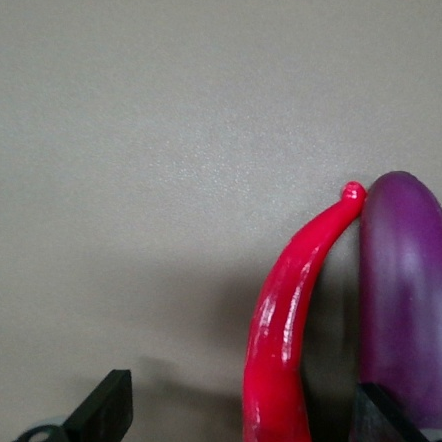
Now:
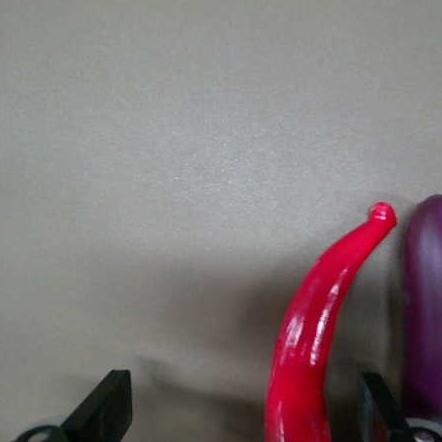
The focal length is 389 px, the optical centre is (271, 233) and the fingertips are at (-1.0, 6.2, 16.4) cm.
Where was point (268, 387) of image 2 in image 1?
[243, 374]
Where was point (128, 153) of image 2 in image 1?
[102, 142]
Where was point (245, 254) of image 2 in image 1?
[220, 238]
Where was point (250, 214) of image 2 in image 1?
[224, 198]
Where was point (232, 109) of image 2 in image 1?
[203, 95]
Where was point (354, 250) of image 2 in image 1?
[325, 230]
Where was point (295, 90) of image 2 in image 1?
[265, 74]
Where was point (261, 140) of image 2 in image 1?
[233, 125]
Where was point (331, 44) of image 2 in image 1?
[299, 28]
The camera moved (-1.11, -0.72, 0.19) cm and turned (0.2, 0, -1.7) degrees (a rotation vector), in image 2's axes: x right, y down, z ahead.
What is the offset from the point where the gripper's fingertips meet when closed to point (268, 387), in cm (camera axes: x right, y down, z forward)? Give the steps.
Match in image 1: (243, 374)
Lens distortion: small
With the camera's turn undone = (243, 374) rotated by (-0.2, 0, 1.7) degrees = (239, 375)
Parallax in x = 239 - 268 = -29 px
Pixels from centre = 239 - 271 = -32 px
Depth = (focal length * move right - pixels from centre * move ahead) / parallax = (389 * (-1.11) - (-32) * 0.19) / (-29) = (-431.79 - (-6.08)) / (-29) = -425.71 / (-29) = 14.7 cm
Right of the camera = (x - centre x) * depth / focal length = (268 - 271) * 14.7 / 389 = -0.1 cm
Down from the camera = (y - centre y) * depth / focal length = (387 - 233) * 14.7 / 389 = 5.8 cm
From the fingertips = (right, down, depth) - fingertips = (-0.1, 5.8, 14.7) - (-1.0, 6.2, 16.4) = (0.9, -0.4, -1.7) cm
Between the fingers? yes
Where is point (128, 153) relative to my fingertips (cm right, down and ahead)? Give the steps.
Match in image 1: (102, 142)
Lens distortion: small
With the camera's turn undone = (102, 142) rotated by (-0.2, 0, 1.7) degrees = (105, 138)
Parallax in x = 105 - 128 = -23 px
Pixels from centre = 105 - 271 = -166 px
Depth = (focal length * move right - pixels from centre * move ahead) / parallax = (389 * (-1.11) - (-166) * 0.19) / (-23) = (-431.79 - (-31.54)) / (-23) = -400.25 / (-23) = 17.4 cm
Right of the camera = (x - centre x) * depth / focal length = (128 - 271) * 17.4 / 389 = -6.4 cm
Down from the camera = (y - centre y) * depth / focal length = (153 - 233) * 17.4 / 389 = -3.6 cm
From the fingertips = (right, down, depth) - fingertips = (-6.4, -3.6, 17.4) - (-1.0, 6.2, 16.4) = (-5.4, -9.8, 1.0) cm
Between the fingers? no
